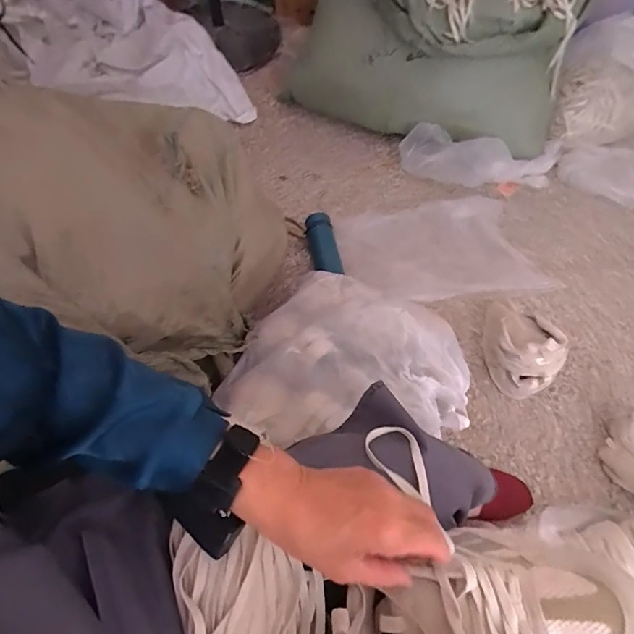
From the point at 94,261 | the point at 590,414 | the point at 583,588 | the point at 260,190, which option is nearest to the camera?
the point at 583,588

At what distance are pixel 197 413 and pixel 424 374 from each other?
17.91 inches

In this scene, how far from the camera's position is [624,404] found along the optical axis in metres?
0.87

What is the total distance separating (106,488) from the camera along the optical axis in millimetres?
365

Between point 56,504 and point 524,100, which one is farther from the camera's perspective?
point 524,100

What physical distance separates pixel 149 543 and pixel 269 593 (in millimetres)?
106

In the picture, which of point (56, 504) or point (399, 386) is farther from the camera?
point (399, 386)

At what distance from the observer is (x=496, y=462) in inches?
32.40

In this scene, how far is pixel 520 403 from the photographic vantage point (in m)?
0.87

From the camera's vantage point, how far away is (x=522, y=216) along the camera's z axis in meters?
1.07

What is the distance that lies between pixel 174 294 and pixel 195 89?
789 millimetres

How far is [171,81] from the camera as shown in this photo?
3.720 feet

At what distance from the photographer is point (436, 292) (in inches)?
38.24

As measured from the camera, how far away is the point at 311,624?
0.35m

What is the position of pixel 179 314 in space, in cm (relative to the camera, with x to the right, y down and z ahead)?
(-20.4, -0.4, 63.0)

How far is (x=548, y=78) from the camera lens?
0.98 metres

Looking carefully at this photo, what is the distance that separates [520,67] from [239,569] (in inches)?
43.51

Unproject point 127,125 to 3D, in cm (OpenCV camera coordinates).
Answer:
(-28.8, -29.0, 64.5)

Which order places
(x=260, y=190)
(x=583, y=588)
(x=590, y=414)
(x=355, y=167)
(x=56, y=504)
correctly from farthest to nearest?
(x=355, y=167) > (x=590, y=414) > (x=260, y=190) > (x=56, y=504) > (x=583, y=588)

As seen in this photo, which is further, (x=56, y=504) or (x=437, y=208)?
(x=437, y=208)

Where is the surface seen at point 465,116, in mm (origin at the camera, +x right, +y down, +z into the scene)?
(358, -482, 1026)

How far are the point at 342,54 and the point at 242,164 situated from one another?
0.52 m

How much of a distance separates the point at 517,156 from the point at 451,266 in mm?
374
